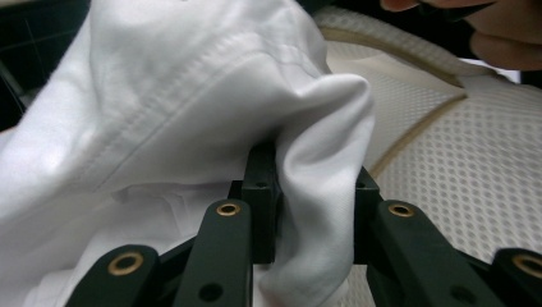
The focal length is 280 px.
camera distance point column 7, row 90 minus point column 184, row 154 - 119.3 cm
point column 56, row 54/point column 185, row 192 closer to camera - point column 185, row 192
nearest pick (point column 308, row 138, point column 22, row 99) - point column 308, row 138
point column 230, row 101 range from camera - 8.4 cm
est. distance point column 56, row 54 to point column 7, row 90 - 27.2 cm
